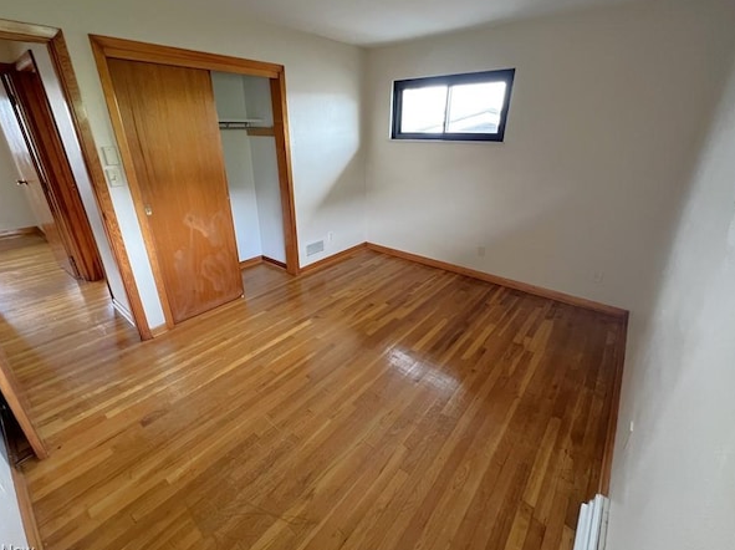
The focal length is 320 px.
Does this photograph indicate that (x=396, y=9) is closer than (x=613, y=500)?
No

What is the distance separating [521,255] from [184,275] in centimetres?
312

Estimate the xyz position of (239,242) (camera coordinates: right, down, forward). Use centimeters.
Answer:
(-152, -39, 369)

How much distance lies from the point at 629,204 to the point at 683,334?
1888 mm

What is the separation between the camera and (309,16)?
2.42m

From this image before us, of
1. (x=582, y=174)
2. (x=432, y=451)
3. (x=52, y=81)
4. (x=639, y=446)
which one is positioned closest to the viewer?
(x=639, y=446)

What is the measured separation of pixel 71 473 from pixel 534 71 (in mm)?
4010

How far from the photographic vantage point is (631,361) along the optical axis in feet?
6.68

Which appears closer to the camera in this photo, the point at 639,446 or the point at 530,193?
the point at 639,446

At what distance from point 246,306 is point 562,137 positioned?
10.2ft

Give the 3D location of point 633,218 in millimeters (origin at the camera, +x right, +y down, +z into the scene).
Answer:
(2061, -442, 2555)

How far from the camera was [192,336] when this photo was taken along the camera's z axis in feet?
8.27

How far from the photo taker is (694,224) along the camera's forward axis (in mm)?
1477

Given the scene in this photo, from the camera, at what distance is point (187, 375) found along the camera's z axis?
6.96 feet

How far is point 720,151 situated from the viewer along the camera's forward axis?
1414 mm

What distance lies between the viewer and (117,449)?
162 centimetres

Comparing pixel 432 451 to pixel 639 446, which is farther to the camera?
pixel 432 451

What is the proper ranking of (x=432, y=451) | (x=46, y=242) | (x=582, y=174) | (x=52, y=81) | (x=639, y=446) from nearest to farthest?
(x=639, y=446), (x=432, y=451), (x=52, y=81), (x=582, y=174), (x=46, y=242)

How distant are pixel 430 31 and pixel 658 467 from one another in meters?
3.30

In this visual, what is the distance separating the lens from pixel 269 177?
3453mm

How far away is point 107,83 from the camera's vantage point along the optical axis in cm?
189

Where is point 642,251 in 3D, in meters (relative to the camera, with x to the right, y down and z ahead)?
(2.15, -0.18, 2.59)

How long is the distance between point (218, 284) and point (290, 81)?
199 centimetres
